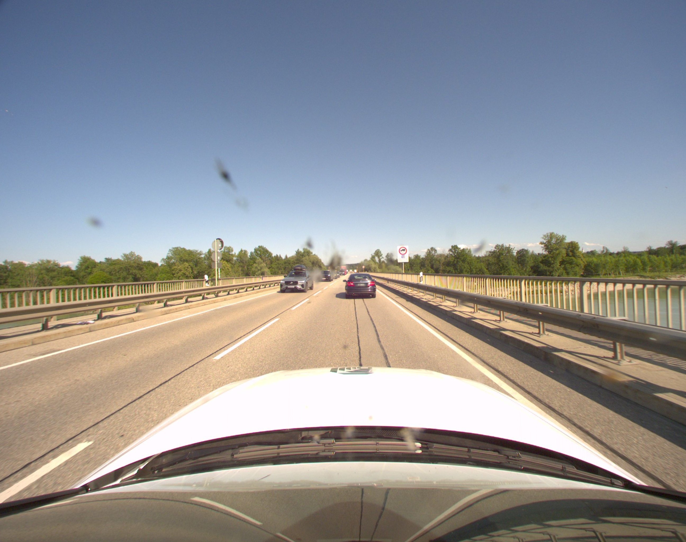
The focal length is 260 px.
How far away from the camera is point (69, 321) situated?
741 centimetres

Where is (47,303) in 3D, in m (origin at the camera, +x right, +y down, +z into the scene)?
(-8.50, 0.96, 7.26)

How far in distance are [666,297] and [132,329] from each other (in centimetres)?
1134

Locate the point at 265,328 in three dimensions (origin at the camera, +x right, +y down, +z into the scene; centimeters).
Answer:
(-224, 160, 699)

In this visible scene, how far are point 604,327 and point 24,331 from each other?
1169 centimetres

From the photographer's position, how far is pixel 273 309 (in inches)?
418

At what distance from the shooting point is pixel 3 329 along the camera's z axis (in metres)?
6.46

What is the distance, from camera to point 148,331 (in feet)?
22.5

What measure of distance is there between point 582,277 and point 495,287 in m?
3.37

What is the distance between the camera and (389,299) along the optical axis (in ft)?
43.7

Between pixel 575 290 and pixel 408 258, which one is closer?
pixel 575 290

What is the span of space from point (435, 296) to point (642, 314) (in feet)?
24.3

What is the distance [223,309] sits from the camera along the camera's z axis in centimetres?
1083

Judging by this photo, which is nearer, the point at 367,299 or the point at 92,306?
the point at 92,306

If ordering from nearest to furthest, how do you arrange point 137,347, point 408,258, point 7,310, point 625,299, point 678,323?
point 678,323 → point 625,299 → point 137,347 → point 7,310 → point 408,258

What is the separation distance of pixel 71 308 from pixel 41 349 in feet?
5.62

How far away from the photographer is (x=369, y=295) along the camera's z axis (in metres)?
13.4

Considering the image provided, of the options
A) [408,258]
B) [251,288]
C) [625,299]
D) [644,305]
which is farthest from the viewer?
[408,258]

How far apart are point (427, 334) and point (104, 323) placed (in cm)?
874

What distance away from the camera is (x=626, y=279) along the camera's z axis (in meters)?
4.50

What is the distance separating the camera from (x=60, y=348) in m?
5.29

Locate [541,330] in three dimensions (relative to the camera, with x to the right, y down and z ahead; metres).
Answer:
(3.82, 1.18, 5.05)

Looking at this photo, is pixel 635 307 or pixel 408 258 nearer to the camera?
pixel 635 307
